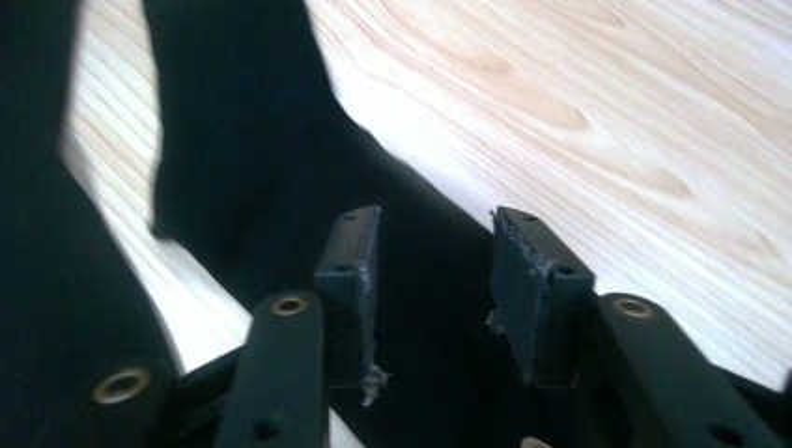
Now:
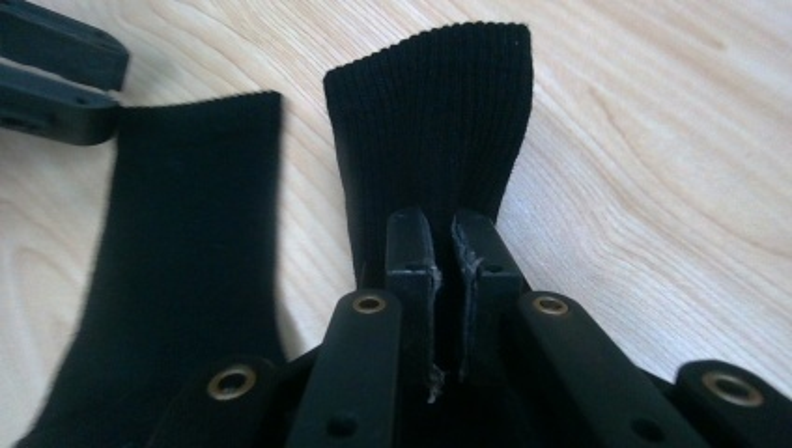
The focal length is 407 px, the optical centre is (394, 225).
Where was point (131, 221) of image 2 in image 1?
out of view
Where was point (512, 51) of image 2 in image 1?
out of view
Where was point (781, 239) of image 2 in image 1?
[487, 58]
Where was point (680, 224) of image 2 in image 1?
[414, 53]
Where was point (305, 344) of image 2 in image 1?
[89, 162]
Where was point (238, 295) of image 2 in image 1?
[23, 127]
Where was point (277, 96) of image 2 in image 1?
out of view
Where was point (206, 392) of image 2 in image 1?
on the gripper
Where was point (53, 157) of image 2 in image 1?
out of view
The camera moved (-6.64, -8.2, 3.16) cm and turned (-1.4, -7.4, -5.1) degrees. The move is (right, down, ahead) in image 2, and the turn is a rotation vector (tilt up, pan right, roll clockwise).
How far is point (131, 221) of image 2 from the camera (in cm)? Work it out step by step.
Same point in image 1: out of view, so can't triangulate
Estimated depth ~ 16.2 cm
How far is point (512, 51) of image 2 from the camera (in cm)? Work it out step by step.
Same point in image 1: out of view, so can't triangulate
Estimated depth ~ 11.2 cm
